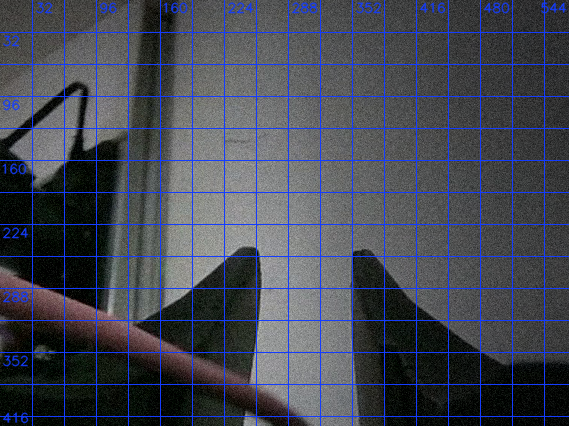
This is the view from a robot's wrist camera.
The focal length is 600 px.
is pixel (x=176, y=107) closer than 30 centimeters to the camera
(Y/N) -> N
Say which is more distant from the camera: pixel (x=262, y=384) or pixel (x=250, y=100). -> pixel (x=250, y=100)
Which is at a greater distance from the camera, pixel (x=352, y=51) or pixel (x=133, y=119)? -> pixel (x=133, y=119)
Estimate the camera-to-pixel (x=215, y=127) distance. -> 46.6 centimeters
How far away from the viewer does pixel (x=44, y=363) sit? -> 43.6 centimeters
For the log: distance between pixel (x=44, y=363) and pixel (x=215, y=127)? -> 21.0 centimeters
